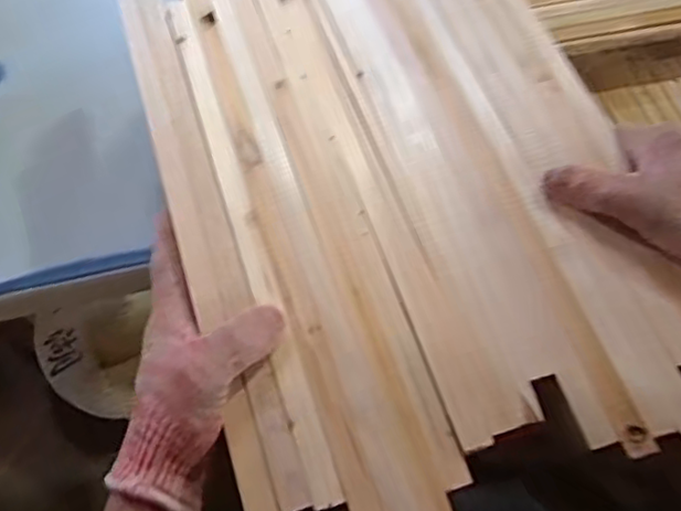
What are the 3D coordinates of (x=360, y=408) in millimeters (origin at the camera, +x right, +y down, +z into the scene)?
(9, 89, 429)

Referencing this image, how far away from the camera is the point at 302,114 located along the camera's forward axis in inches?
19.61

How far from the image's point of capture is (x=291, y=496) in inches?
16.05

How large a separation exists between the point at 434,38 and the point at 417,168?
0.13m

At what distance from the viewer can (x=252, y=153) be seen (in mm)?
480

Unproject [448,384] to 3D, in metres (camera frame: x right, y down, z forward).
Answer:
(0.063, 0.075, 0.436)

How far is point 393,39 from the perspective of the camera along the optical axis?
53.9 cm

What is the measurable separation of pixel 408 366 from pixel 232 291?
121mm

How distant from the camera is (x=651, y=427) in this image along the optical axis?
441 mm

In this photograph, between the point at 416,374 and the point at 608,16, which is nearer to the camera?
the point at 416,374

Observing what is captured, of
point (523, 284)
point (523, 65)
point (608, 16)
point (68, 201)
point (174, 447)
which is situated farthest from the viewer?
point (608, 16)

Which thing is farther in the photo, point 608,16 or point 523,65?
point 608,16

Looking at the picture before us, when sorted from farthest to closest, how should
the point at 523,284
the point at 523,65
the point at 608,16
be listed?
1. the point at 608,16
2. the point at 523,65
3. the point at 523,284

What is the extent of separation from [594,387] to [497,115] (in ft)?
0.66

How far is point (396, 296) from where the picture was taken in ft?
1.49

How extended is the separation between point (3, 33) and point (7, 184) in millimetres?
202

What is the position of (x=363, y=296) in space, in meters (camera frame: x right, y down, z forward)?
(0.013, 0.024, 0.451)

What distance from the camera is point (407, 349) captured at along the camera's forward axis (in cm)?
44.2

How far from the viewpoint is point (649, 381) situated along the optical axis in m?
0.45

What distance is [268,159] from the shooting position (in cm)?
48.0

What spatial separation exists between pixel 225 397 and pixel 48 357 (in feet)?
3.70

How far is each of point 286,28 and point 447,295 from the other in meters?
0.25

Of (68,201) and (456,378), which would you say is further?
(68,201)
